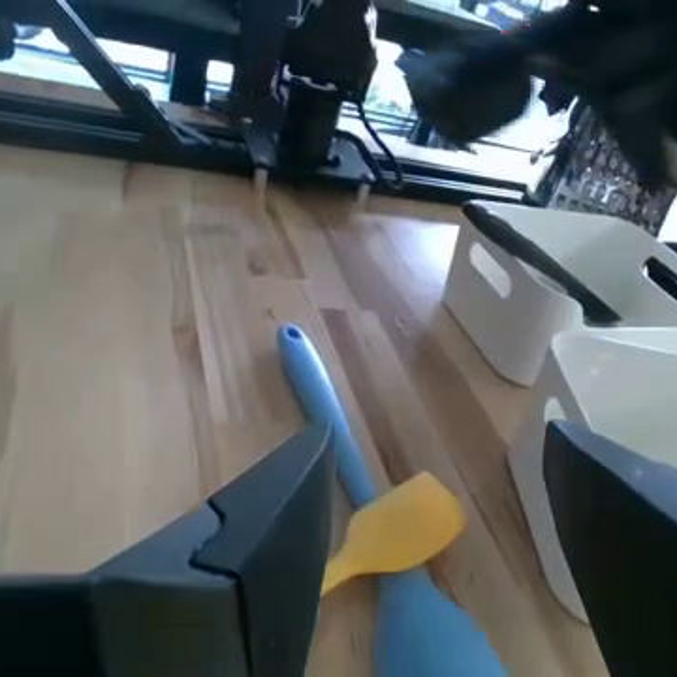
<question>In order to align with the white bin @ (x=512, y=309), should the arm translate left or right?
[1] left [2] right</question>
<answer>[2] right</answer>
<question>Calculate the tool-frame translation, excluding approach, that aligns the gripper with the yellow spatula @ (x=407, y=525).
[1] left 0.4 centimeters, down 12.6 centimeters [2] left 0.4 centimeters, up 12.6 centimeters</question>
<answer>[1] left 0.4 centimeters, down 12.6 centimeters</answer>
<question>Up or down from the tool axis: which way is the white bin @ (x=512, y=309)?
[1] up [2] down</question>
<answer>[2] down</answer>
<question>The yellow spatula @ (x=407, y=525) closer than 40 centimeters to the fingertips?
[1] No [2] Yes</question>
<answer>[2] Yes</answer>
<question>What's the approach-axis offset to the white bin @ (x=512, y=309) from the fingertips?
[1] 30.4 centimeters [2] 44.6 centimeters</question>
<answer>[1] 30.4 centimeters</answer>
